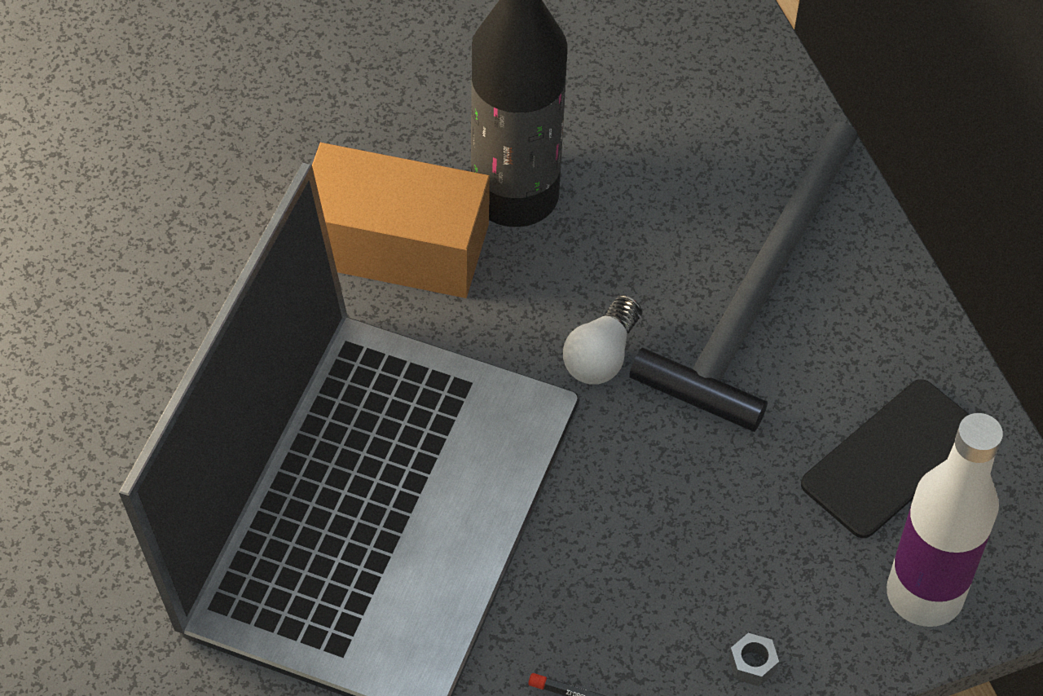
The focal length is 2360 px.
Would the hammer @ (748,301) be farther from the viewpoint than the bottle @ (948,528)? yes
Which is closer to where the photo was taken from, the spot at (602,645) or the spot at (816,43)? the spot at (602,645)
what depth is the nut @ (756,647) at approx. 5.8 feet
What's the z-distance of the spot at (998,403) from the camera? approx. 6.3 feet
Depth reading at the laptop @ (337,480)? approx. 6.0 feet
